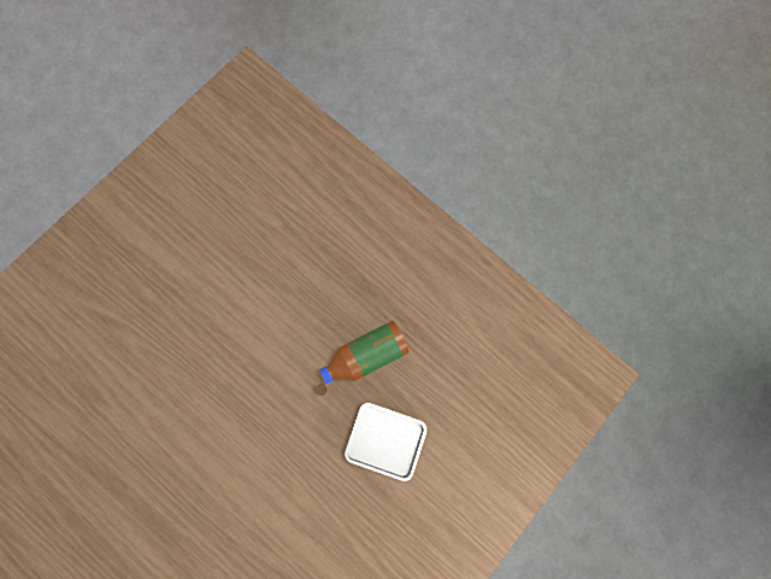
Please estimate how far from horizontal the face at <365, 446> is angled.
0 deg

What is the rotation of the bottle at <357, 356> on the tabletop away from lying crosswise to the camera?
27 deg

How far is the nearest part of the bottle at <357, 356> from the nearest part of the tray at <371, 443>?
4.6 centimeters

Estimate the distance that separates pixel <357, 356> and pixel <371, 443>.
17.2 centimeters

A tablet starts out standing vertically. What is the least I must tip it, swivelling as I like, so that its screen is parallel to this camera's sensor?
78 deg

